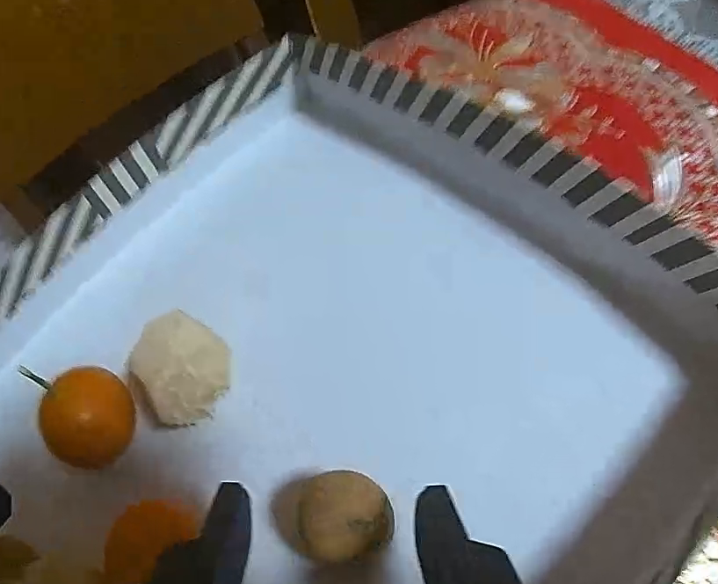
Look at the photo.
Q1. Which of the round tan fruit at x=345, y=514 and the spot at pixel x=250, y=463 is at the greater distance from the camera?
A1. My answer is the spot at pixel x=250, y=463.

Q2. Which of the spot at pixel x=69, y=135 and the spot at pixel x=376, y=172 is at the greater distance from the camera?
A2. My answer is the spot at pixel x=69, y=135.

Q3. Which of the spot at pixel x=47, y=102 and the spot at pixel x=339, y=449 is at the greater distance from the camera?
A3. My answer is the spot at pixel x=47, y=102.

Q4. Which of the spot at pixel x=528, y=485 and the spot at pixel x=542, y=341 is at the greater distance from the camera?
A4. My answer is the spot at pixel x=542, y=341.

